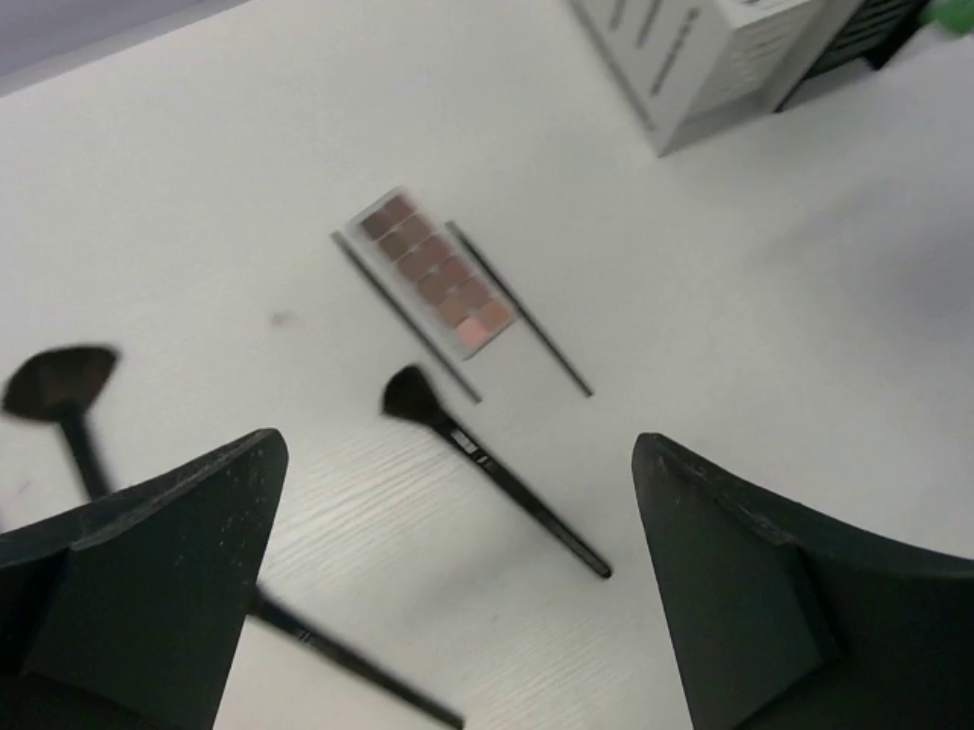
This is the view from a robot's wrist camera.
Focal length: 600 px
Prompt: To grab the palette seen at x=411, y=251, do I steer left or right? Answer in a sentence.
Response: Aligning the TCP with the palette seen at x=411, y=251 requires a shift to the left.

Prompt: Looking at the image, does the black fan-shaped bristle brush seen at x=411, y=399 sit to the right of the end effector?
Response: No

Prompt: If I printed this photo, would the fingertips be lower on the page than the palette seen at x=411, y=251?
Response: Yes.

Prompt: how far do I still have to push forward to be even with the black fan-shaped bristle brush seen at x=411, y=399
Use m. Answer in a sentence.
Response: The along-axis distance from the fingertips to the black fan-shaped bristle brush seen at x=411, y=399 works out to 0.159 m.

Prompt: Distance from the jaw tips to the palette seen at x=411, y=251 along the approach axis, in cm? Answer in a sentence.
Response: Moving straight along its axis, the tool tip reaches the level of the palette seen at x=411, y=251 after 25.9 cm.

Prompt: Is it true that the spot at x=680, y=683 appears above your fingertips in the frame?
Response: No.

